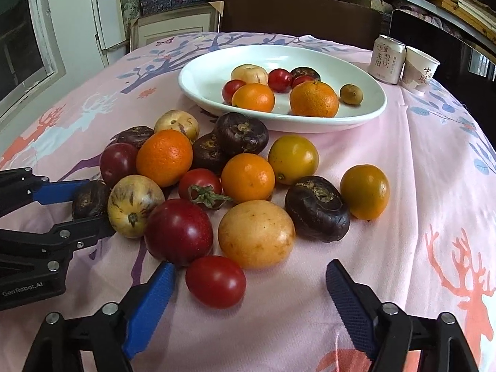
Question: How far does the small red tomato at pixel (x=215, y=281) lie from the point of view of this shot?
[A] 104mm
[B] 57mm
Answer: [A] 104mm

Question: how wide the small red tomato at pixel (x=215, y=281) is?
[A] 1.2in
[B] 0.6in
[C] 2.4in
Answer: [A] 1.2in

